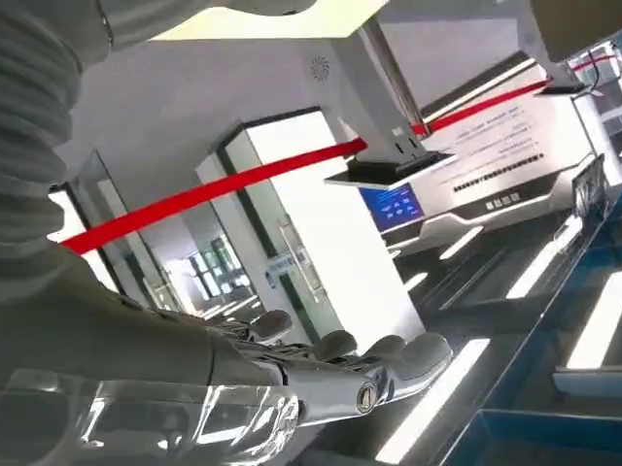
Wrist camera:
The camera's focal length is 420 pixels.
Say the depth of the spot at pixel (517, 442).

230.0 centimeters

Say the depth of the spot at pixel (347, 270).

363.4 centimeters

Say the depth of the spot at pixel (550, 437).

215.0 centimeters

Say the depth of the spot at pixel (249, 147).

359.0 centimeters

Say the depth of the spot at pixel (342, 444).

329.2 centimeters

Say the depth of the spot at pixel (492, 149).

595.9 centimeters

